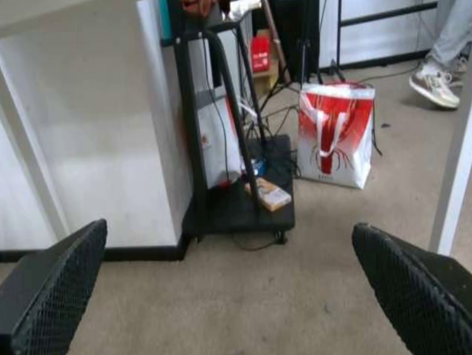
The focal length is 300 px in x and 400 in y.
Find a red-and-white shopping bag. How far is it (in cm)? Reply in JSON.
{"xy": [336, 111], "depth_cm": 116.1}
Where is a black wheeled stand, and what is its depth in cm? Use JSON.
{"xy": [219, 209], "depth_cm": 114.4}
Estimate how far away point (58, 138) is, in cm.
100.1
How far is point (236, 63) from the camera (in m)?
1.182
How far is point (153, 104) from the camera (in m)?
0.907
